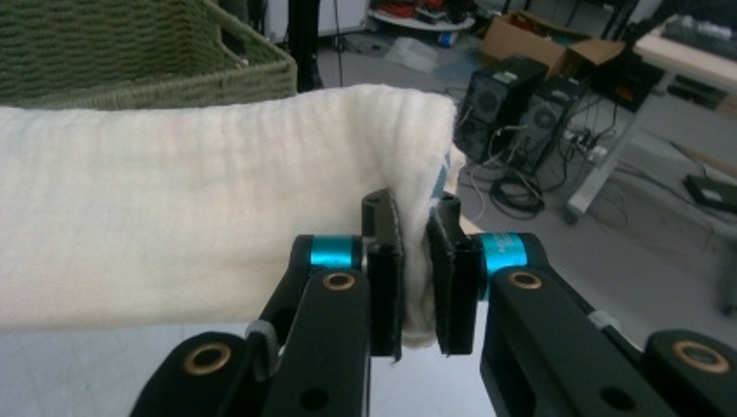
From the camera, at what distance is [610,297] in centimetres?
122.1

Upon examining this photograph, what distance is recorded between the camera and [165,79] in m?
0.515

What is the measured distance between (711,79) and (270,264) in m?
1.256

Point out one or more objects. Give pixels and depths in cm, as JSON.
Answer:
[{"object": "cloth", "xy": [200, 226], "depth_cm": 13.7}]

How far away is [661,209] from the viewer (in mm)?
1612

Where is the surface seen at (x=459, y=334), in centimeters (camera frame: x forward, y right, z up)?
(8.0, 1.9, -2.7)

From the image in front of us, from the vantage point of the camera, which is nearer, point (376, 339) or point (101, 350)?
point (376, 339)

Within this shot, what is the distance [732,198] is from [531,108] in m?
1.035

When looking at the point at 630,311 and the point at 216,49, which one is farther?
the point at 630,311

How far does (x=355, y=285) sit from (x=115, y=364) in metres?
0.264

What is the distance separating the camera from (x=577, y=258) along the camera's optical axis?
1.326 meters

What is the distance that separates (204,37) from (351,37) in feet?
7.335

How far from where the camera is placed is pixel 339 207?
13.6 cm

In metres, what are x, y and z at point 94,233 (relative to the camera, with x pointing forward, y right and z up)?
(0.129, -0.094, -0.009)

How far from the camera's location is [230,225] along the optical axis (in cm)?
13.9

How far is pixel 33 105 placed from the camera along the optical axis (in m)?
0.434

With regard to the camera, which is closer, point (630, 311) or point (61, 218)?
point (61, 218)

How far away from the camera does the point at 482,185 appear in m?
1.554
